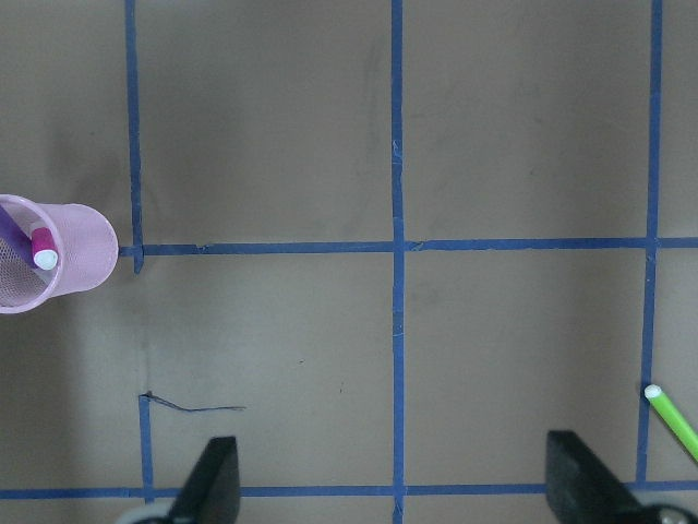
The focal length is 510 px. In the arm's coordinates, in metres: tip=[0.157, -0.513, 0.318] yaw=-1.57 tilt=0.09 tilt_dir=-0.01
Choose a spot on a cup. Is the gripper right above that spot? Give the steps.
Cup: pixel (65, 258)
Going straight down, the gripper lands at: (366, 318)
Error right in the picture ~ -0.219 m
Error up in the picture ~ 0.063 m
Picture right, in the arm's axes = (cos(yaw), sin(yaw)) = (cos(-1.57), sin(-1.57)) = (0.001, -1.000)
Picture up, in the arm's axes = (-sin(yaw), cos(yaw)) = (1.000, 0.001)
Move = error right * picture right + error up * picture up = -0.219 * (0.001, -1.000) + 0.063 * (1.000, 0.001) = (0.063, 0.219) m
New position = tip + move = (0.157, -0.513) + (0.063, 0.219) = (0.220, -0.294) m
Distance to move = sqrt(0.063**2 + 0.219**2) = 0.228 m
Lined up (within 0.02 m)? 0.228 >= 0.02, so no
